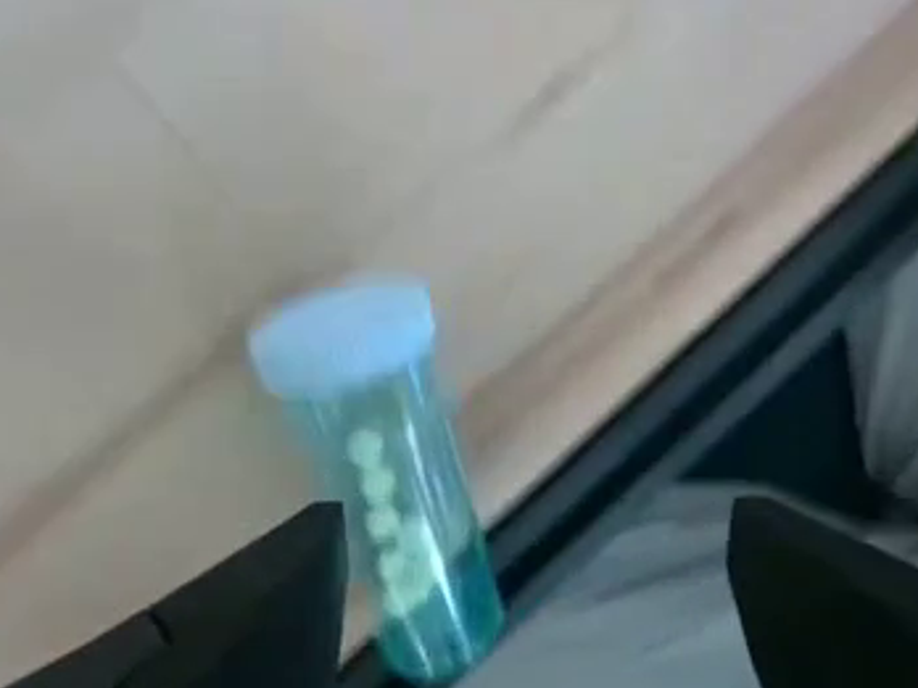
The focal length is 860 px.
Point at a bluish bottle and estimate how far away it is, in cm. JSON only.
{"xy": [391, 473], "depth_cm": 13.8}
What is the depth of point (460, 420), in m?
0.15
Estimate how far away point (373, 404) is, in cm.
13.3
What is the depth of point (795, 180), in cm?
15.6
